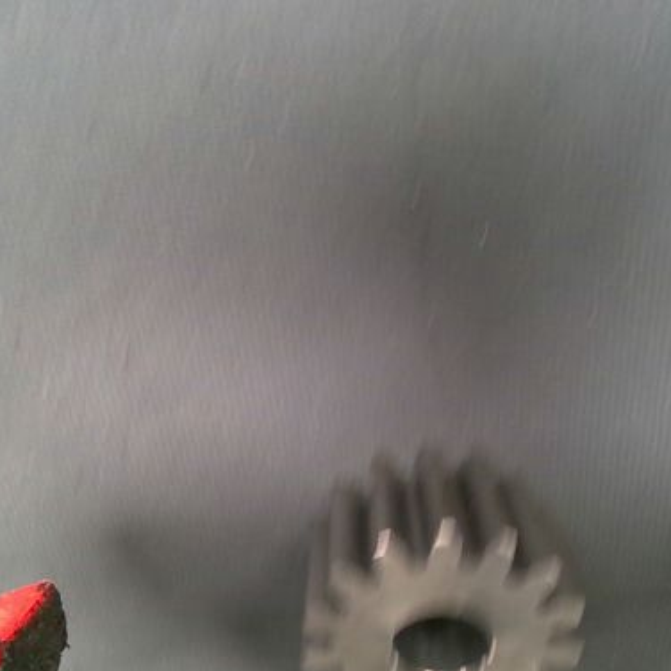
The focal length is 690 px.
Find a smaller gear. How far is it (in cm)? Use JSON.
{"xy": [439, 598], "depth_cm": 9.9}
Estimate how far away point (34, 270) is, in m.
0.101
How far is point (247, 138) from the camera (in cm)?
9.3
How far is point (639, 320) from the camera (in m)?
0.107
